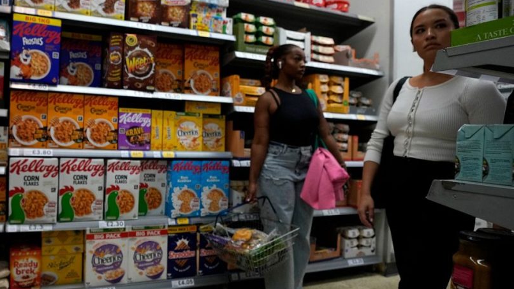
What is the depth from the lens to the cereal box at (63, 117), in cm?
283.2
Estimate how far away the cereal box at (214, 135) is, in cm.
328.1
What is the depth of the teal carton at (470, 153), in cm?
108.1
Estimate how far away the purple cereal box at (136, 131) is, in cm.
301.2
